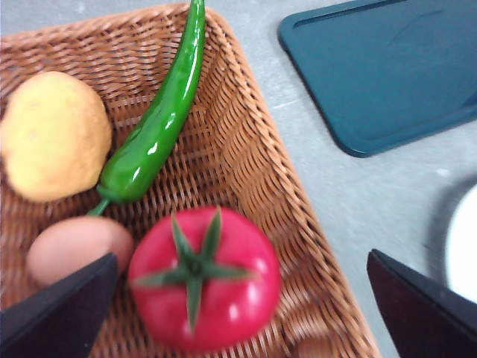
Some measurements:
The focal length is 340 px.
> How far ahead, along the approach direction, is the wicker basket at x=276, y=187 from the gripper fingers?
9.4 centimeters
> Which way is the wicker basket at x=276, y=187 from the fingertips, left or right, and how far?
right 1.9 centimeters
